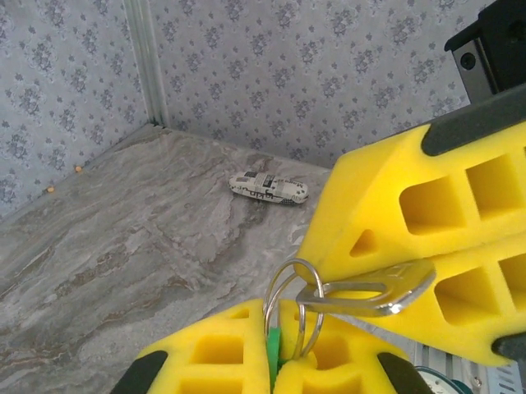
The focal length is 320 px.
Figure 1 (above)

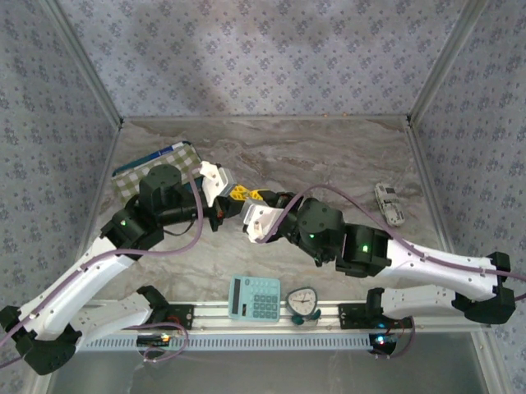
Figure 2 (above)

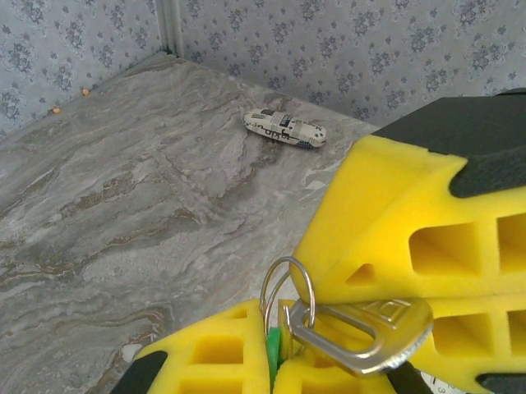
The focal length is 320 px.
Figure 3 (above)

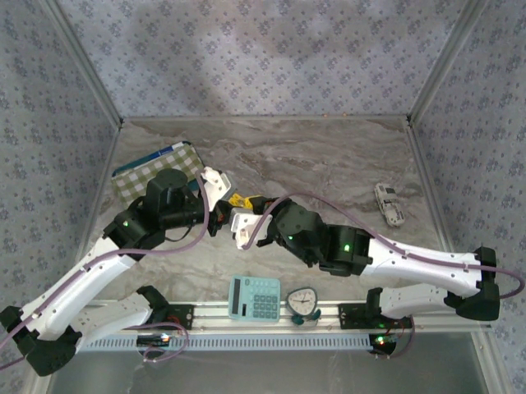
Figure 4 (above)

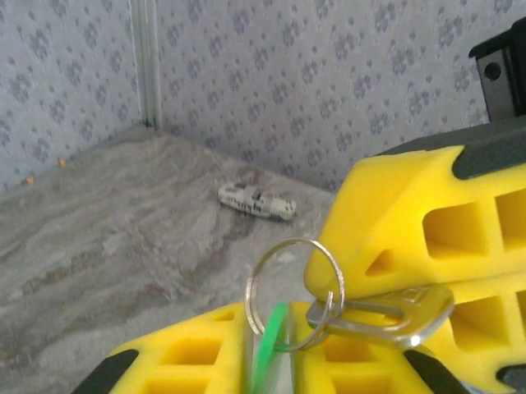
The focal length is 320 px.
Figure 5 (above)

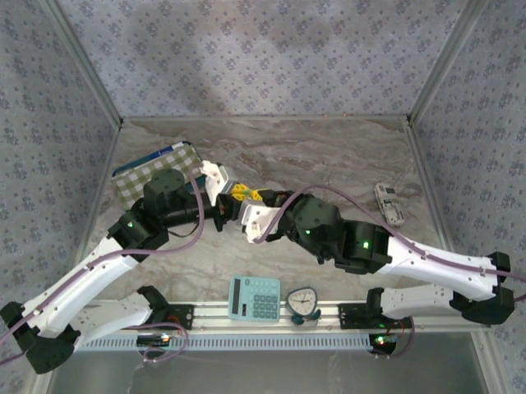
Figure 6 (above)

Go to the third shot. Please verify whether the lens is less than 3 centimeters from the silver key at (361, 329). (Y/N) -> N
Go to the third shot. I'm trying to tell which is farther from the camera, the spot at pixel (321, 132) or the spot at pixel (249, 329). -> The spot at pixel (321, 132)
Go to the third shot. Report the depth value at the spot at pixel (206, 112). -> Around 66.0 centimeters
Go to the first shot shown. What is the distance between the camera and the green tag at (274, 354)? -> Around 6.9 centimeters
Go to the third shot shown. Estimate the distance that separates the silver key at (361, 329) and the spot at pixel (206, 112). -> Around 64.7 centimeters
